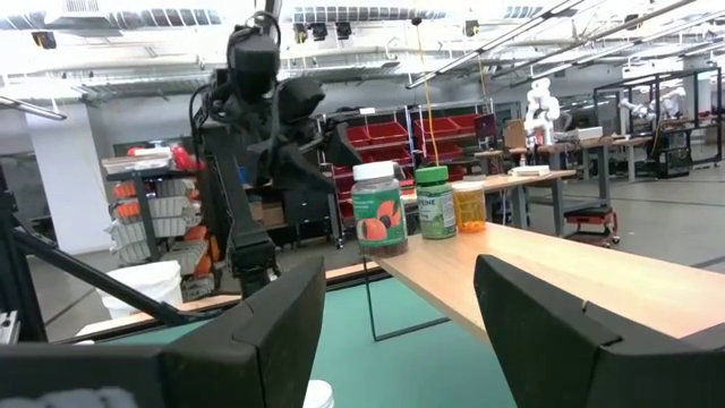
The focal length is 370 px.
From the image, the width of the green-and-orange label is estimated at 6.1 centimetres.
